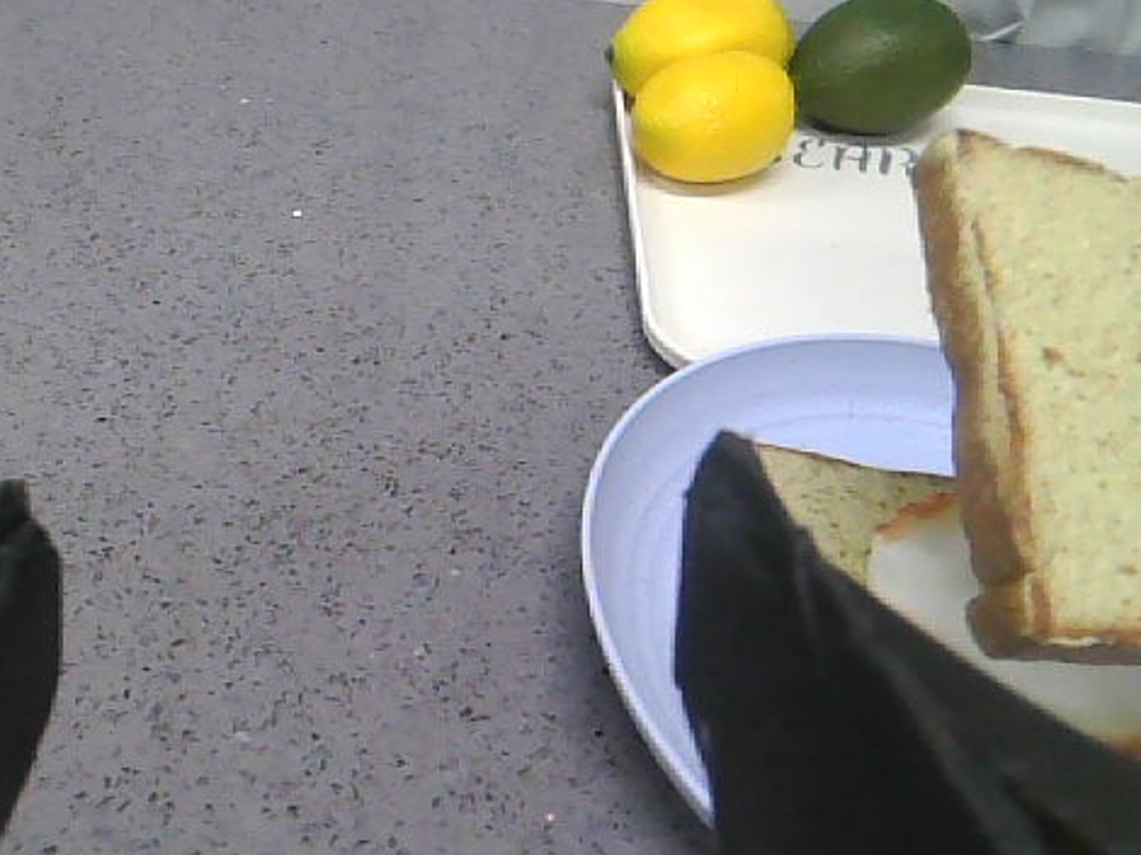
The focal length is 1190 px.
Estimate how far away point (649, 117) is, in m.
0.518
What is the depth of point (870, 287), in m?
0.478
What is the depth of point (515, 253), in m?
0.481
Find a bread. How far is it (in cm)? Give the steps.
Position in the image: (1049, 244)
Endpoints: (1041, 151), (1041, 654)
Size in the image = 654 − 151 = 503 px
Physical size ≈ 8.9 cm
Depth = focal length × physical size / size in the image = 1190 × 8.9 / 503 = 21.1 cm
